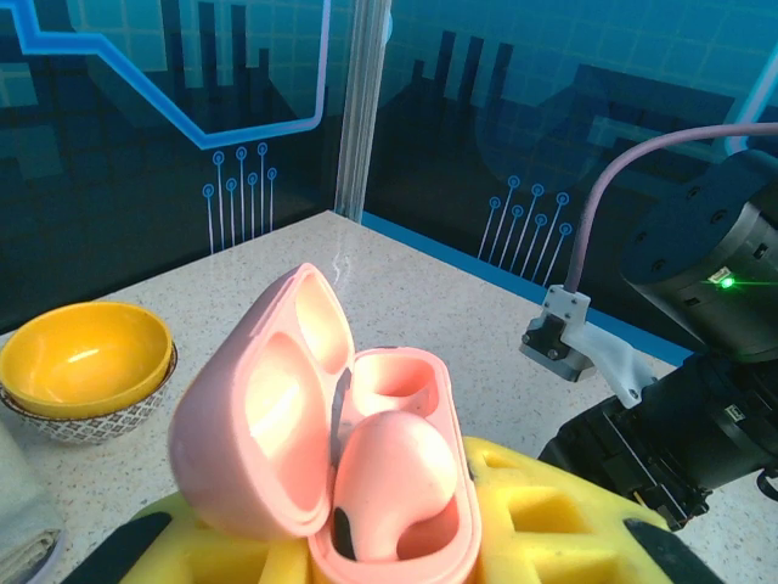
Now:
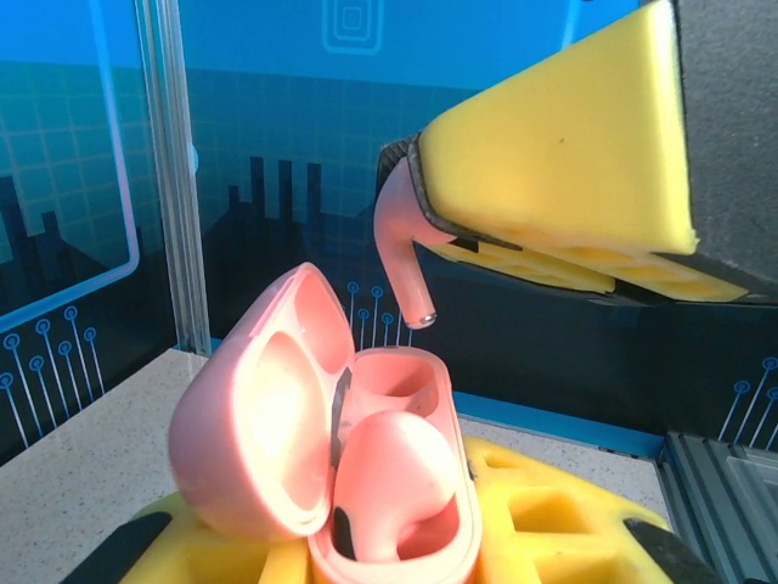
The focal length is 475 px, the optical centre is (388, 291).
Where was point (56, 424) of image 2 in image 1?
[234, 242]
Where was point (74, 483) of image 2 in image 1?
[246, 287]
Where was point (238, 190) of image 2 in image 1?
[424, 65]
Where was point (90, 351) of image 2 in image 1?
[269, 189]
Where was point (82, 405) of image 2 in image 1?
[254, 234]
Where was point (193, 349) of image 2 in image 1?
[347, 217]
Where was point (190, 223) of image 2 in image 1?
[370, 93]
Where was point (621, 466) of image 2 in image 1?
hidden
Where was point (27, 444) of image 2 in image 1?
[212, 251]
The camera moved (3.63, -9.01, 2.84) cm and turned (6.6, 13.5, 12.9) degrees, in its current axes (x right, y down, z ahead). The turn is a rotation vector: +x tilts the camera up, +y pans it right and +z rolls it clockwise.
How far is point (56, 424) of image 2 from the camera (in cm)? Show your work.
Same point in image 1: (234, 242)
Lens distortion: small
Without the rotation = (234, 242) rotated by (-6.6, -13.5, -12.9) degrees = (97, 347)
Parallax in y = 347 − 424 = -77 px
Pixels from centre = 347 − 291 = 56 px
Depth = (focal length × move down − pixels from centre × move ahead) / parallax = (475 × (-9.01) − 56 × 2.84) / (-77) = (-4279.75 − 159.04) / (-77) = -4438.79 / (-77) = 57.6 cm
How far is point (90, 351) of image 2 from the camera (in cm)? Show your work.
Same point in image 1: (269, 189)
Lens distortion: small
Without the rotation = (269, 189) rotated by (-6.6, -13.5, -12.9) degrees = (128, 282)
Parallax in y = 282 − 351 = -69 px
Pixels from centre = 282 − 291 = -9 px
Depth = (focal length × move down − pixels from centre × move ahead) / parallax = (475 × (-9.01) − (-9) × 2.84) / (-69) = (-4279.75 − (-25.56)) / (-69) = -4254.19 / (-69) = 61.7 cm
